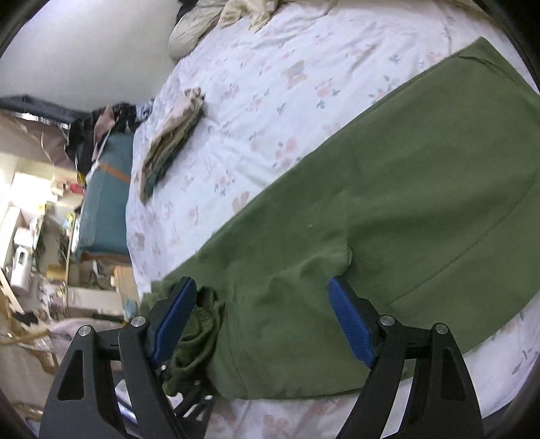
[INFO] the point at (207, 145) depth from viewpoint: 0.42 m
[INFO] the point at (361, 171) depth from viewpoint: 0.17 m
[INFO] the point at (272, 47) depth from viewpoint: 0.33 m
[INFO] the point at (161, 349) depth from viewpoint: 0.06 m
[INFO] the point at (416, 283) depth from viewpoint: 0.13 m
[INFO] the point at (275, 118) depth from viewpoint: 0.29 m
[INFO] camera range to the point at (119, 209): 0.66 m
